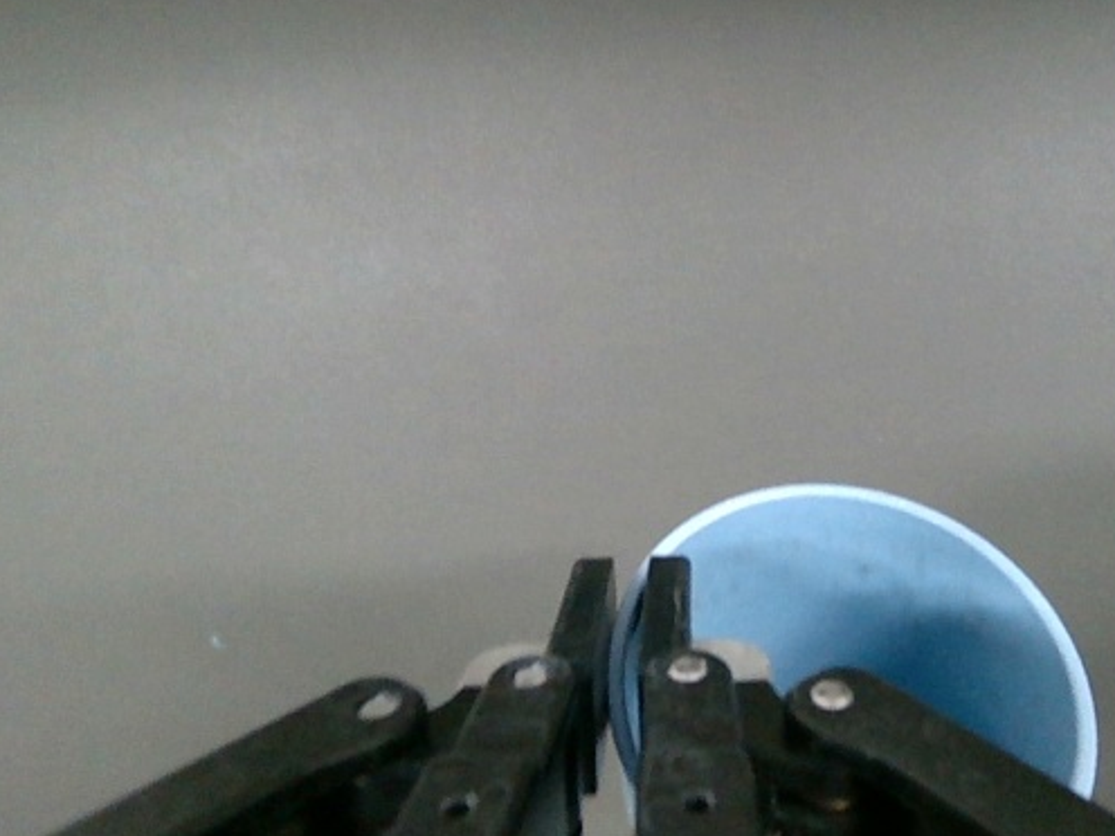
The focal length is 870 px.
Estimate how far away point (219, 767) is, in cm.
9.9
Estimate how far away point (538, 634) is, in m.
0.416
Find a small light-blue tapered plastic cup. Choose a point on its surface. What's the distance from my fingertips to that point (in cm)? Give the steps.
Where the fingertips would meet: at (633, 646), depth ≈ 16.4 cm
Small light-blue tapered plastic cup: at (828, 576), depth ≈ 17.8 cm
Forward = object depth - fingertip depth = 17.8 - 16.4 = 1.4 cm
Right of the fingertips ≈ 3.9 cm
Down from the fingertips ≈ -0.9 cm
Total distance = √(forward² + right² + down²) = √(1.4² + 3.9² + (-0.9)²) = 4.2 cm
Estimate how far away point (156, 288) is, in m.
0.422
